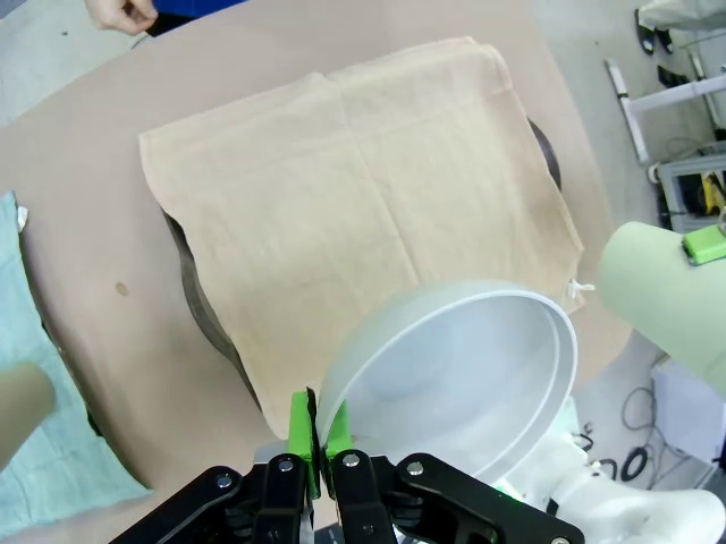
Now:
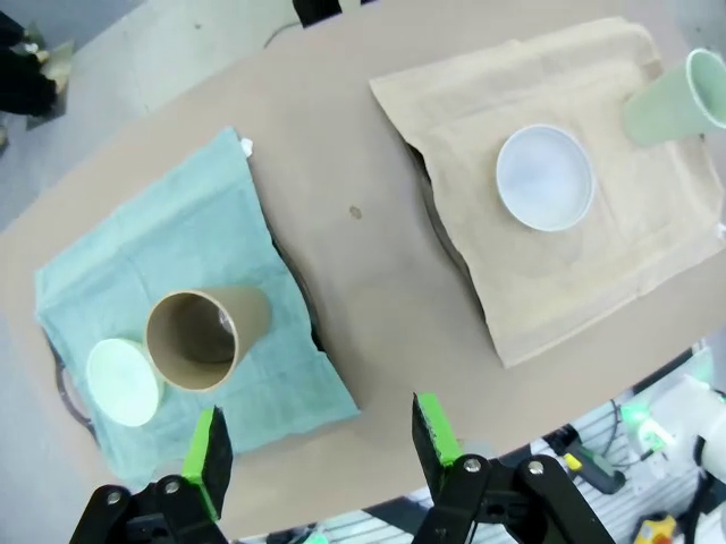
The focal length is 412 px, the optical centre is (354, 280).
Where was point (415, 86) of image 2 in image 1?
[188, 140]
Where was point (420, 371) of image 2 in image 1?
[205, 454]
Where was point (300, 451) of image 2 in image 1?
[108, 522]
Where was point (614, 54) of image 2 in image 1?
[450, 86]
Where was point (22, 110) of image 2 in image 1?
out of view
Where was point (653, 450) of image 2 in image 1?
hidden
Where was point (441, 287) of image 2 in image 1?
[216, 371]
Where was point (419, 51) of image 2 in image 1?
[198, 96]
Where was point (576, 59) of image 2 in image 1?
[395, 95]
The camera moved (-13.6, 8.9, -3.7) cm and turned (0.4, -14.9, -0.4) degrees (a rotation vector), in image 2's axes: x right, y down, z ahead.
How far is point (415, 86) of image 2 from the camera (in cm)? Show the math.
In image 1: (188, 140)
Lens distortion: too large to triangulate
Estimated depth ~ 44.6 cm
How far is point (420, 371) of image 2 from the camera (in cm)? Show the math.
In image 1: (205, 454)
Lens distortion: too large to triangulate
Estimated depth ~ 47.9 cm
